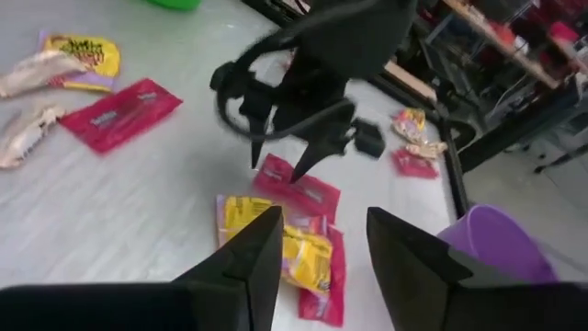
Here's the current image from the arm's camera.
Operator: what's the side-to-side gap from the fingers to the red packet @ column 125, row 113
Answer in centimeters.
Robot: left by 18.8 centimeters
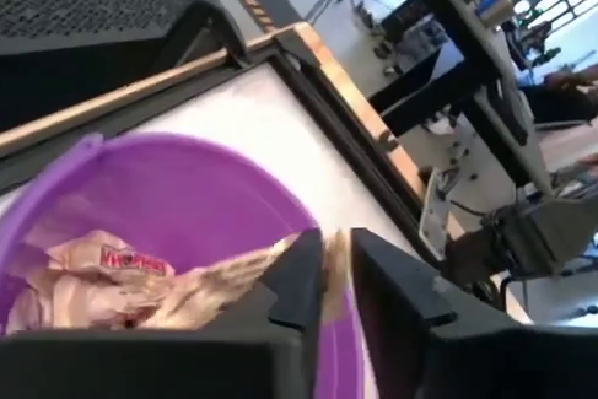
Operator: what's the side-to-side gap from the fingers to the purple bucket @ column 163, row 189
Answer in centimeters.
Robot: left by 7.2 centimeters
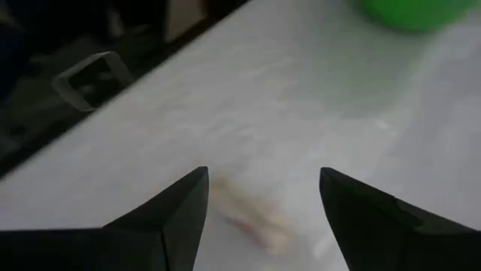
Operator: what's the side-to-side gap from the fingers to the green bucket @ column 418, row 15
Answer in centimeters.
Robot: right by 14.9 centimeters
